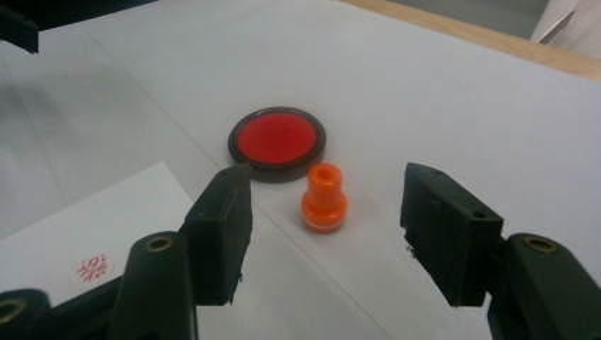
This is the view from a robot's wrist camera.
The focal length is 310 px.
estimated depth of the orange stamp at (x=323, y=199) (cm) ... 16.2
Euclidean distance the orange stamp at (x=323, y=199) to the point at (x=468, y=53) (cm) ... 26.2
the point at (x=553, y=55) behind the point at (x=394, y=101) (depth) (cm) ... 8.2
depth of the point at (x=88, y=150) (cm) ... 23.5
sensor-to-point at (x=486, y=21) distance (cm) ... 133.6
